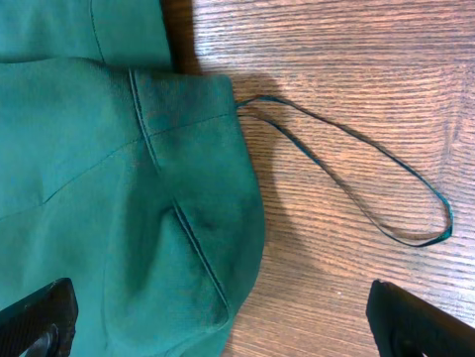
Question: What's the horizontal offset of the green cloth at (135, 212) from the tool tip in this view?
Answer: 4.6cm left

Question: Along the direction of approach, how far does the green cloth at (135, 212) lie ahead of the tips?
Answer: 6.1cm

